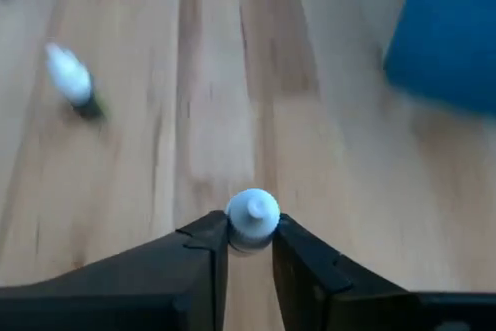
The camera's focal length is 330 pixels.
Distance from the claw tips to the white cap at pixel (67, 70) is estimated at 127 mm.
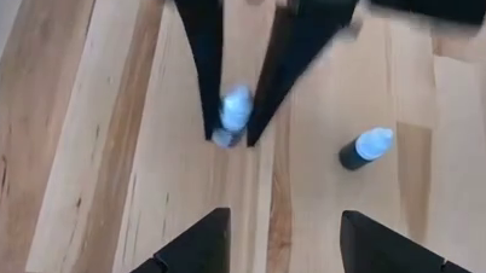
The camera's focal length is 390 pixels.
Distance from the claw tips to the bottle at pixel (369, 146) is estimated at 153 mm.
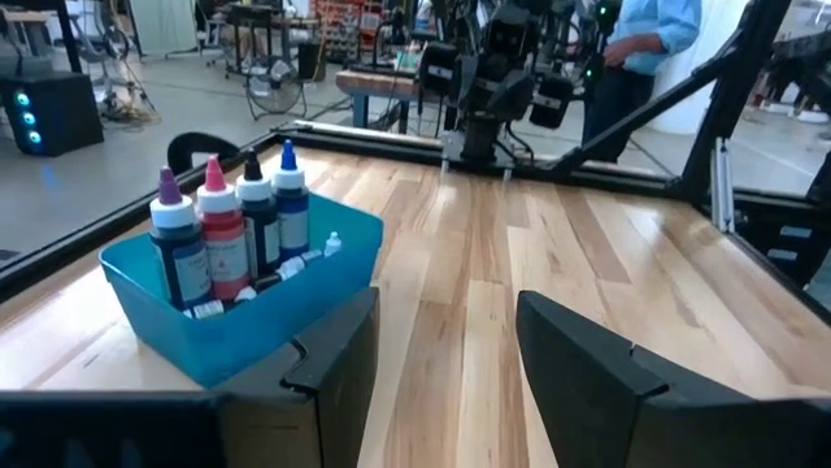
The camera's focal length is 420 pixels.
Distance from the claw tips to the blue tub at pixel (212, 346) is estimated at 201 mm.
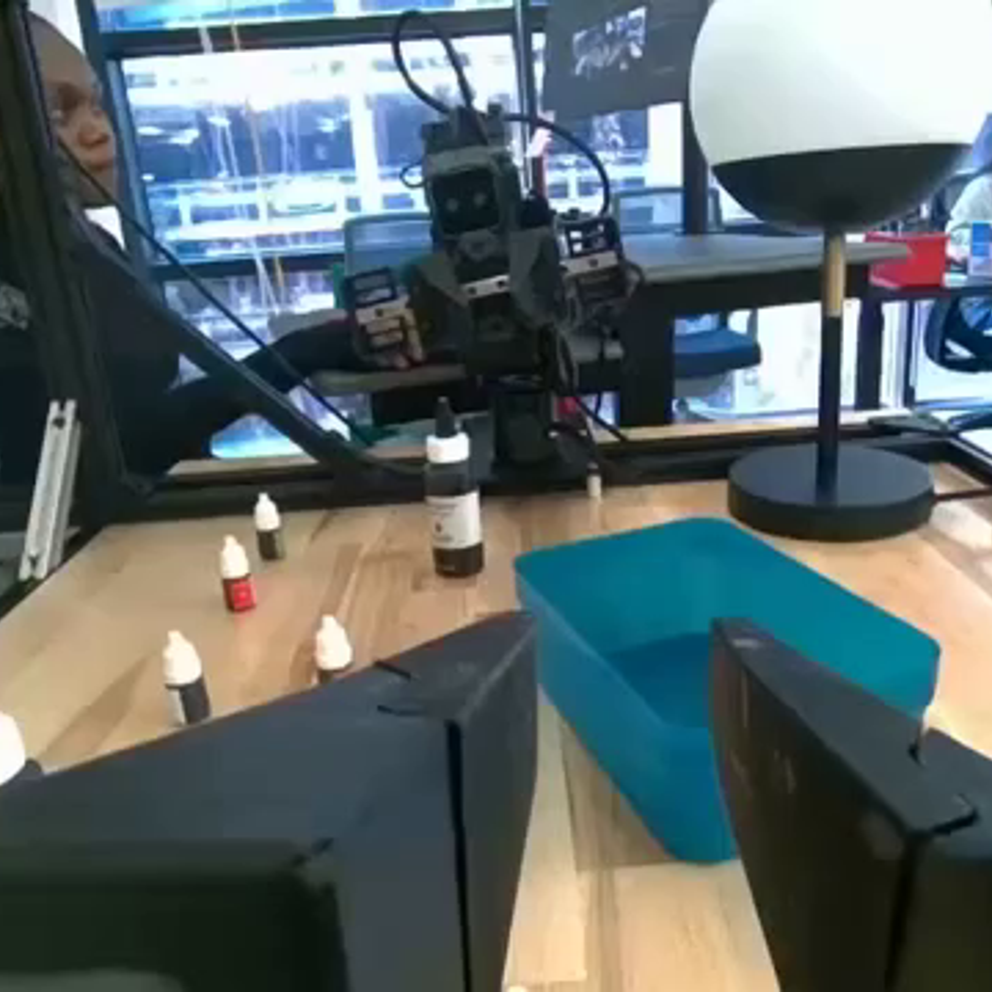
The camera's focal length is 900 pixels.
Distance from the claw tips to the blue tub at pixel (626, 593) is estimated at 377 mm.
